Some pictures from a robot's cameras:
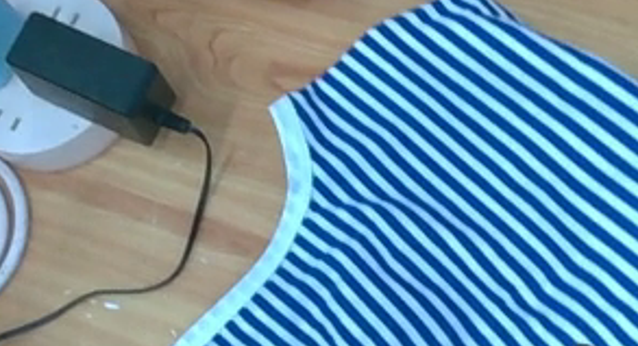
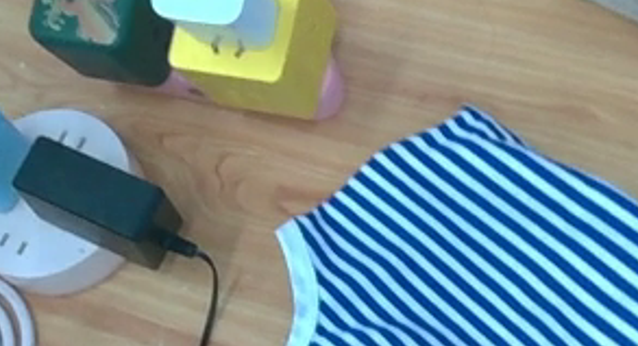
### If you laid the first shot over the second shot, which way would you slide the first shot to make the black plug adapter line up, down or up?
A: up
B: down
B

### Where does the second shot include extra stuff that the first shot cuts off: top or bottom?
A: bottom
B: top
B

